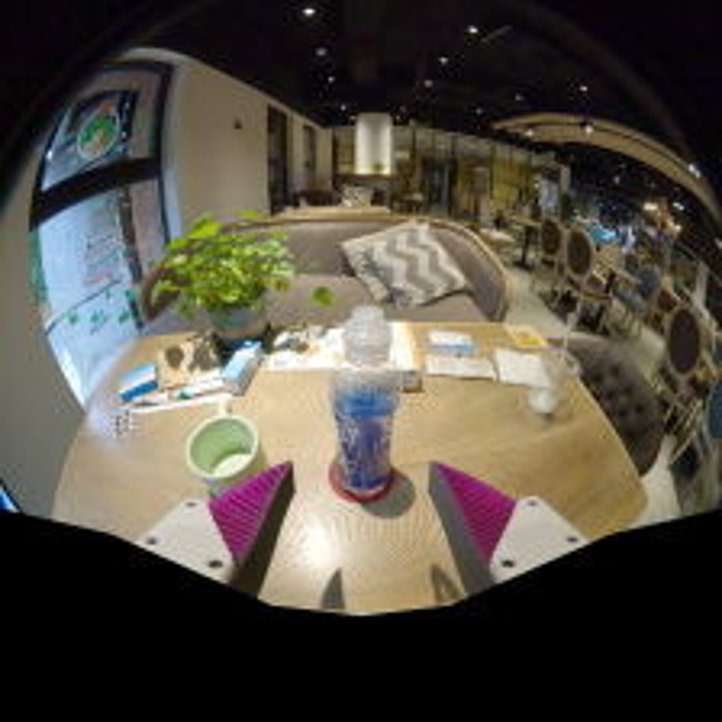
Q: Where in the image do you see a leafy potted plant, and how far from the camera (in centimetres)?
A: (x=227, y=275), 46.4cm
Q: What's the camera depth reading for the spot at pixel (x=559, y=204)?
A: The camera's distance to the spot at pixel (x=559, y=204) comes out to 421.5cm.
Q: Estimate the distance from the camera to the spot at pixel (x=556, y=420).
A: The camera is separated from the spot at pixel (x=556, y=420) by 42.8cm.
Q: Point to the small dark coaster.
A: (x=343, y=491)
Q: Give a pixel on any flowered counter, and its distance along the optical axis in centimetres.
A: I'd need a view that shows the flowered counter, and this one doesn't.
